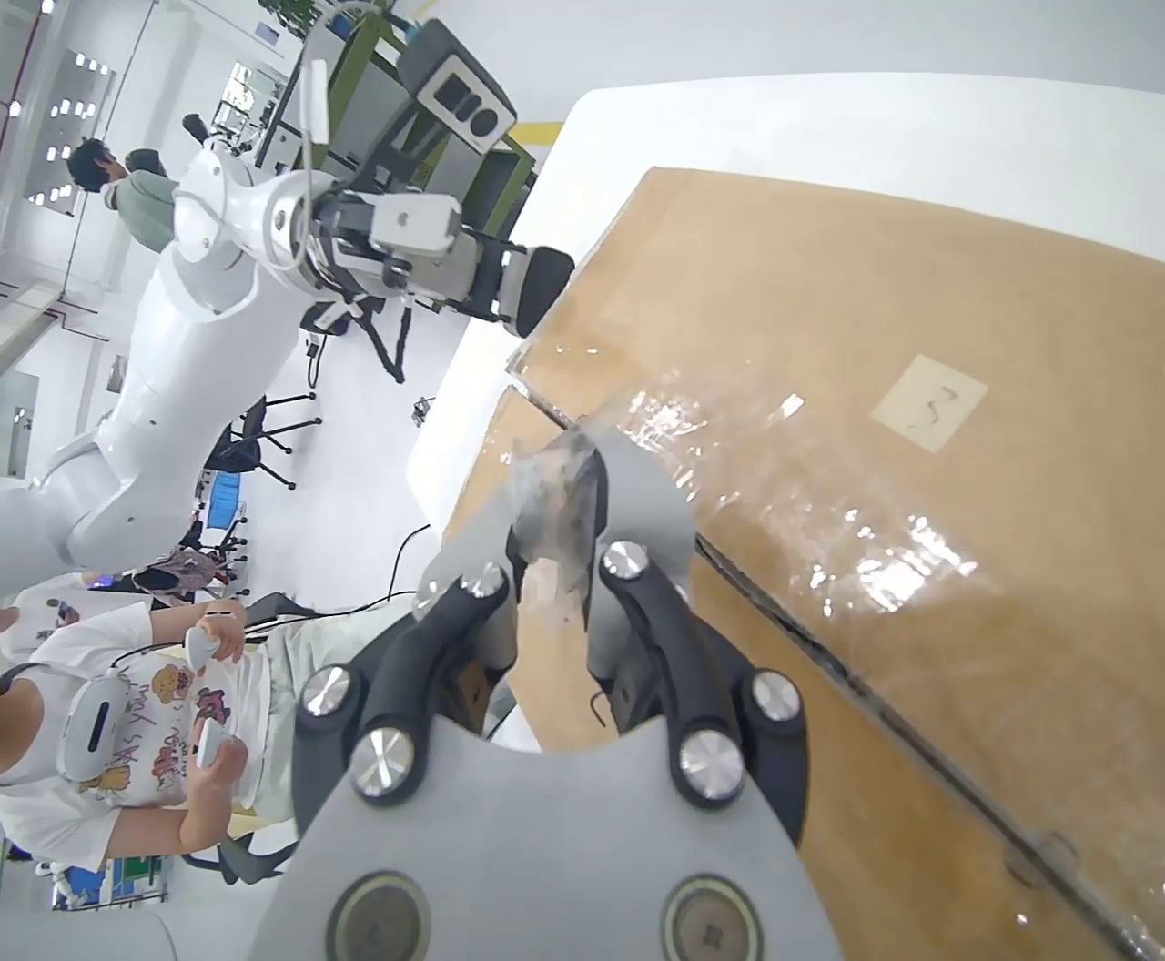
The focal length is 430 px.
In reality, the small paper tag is 2.0 cm wide.
